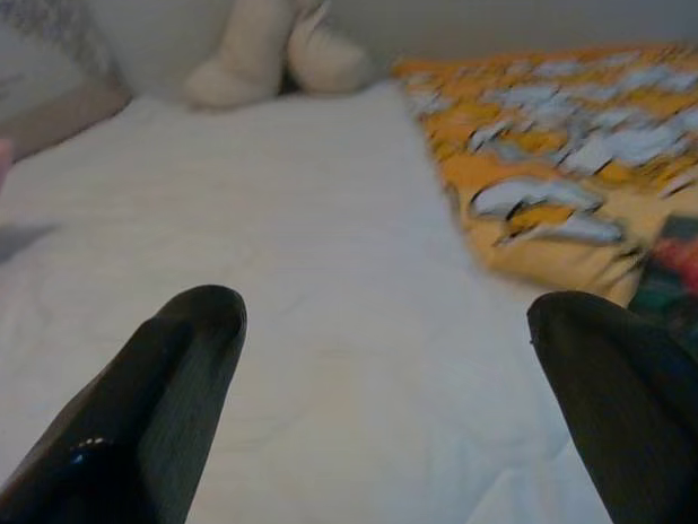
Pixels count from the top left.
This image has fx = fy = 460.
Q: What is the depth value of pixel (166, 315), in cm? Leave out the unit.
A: 8.4
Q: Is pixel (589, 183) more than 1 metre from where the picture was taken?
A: No.
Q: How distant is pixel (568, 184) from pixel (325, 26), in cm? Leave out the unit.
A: 78.3
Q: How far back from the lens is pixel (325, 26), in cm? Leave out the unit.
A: 109.1
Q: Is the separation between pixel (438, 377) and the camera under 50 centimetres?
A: Yes.
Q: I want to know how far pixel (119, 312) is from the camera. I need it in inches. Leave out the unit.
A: 16.8
